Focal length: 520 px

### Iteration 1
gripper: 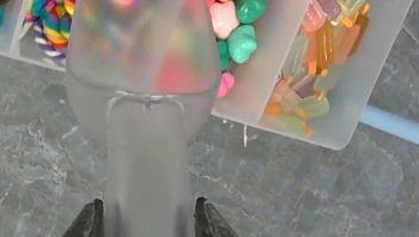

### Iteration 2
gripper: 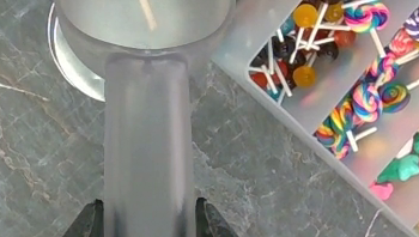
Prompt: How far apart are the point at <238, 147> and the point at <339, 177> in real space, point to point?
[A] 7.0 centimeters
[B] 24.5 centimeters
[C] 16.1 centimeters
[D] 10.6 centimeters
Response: D

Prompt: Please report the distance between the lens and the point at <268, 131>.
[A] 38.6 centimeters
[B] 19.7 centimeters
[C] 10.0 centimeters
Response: A

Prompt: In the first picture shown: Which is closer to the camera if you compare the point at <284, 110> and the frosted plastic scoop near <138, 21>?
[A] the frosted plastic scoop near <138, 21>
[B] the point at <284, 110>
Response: A

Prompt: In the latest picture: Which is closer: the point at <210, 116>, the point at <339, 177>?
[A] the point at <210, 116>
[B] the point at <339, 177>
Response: A

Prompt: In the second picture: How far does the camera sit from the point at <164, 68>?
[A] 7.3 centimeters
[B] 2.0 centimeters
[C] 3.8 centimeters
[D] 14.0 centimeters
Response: D

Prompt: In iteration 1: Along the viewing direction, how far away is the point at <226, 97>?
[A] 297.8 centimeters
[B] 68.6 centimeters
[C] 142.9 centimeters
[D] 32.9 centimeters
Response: D

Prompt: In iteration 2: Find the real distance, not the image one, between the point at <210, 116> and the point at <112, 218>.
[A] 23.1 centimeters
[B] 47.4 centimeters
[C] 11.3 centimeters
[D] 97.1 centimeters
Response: A

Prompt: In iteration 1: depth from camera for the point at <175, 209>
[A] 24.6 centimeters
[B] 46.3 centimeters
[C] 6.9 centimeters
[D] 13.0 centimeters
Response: D

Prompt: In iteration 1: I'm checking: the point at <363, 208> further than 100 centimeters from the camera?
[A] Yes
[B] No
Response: B

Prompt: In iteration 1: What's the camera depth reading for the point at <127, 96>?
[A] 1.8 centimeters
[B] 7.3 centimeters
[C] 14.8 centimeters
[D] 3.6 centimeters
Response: C

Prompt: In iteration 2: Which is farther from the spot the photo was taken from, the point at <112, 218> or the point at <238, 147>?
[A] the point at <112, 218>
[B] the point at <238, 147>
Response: B

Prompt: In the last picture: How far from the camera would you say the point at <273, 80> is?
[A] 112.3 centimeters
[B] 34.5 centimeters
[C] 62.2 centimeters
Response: B

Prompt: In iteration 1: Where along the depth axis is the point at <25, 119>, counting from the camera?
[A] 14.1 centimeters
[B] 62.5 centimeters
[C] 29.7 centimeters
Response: C

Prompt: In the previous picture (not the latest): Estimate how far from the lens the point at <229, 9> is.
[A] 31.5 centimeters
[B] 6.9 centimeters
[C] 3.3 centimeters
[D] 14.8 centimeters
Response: A

